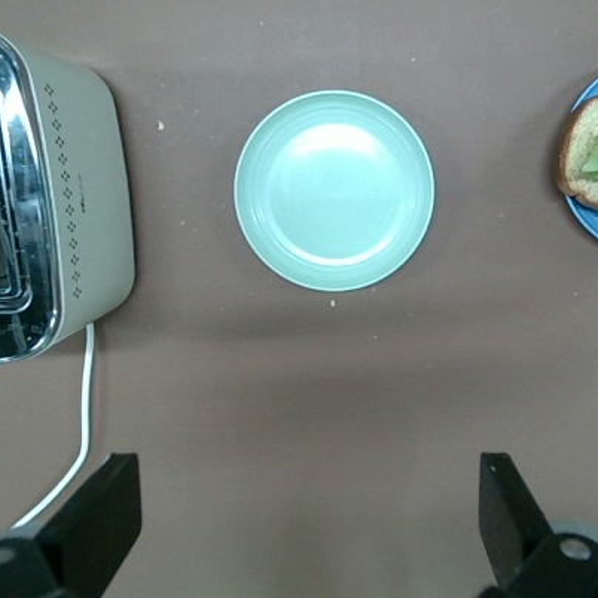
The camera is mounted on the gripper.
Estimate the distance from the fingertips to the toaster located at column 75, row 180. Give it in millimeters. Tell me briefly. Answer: Estimated at 379 millimetres.
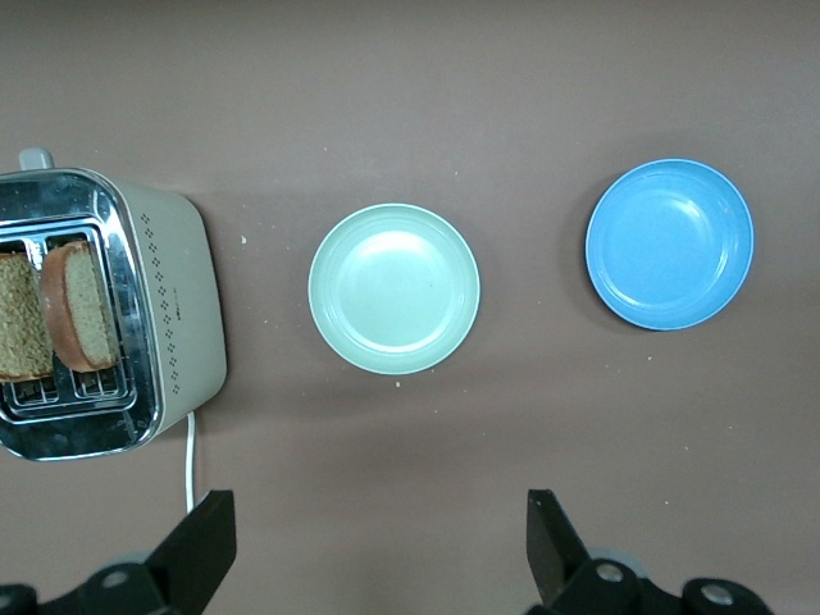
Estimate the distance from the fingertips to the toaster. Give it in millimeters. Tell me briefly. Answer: Estimated at 379 millimetres.
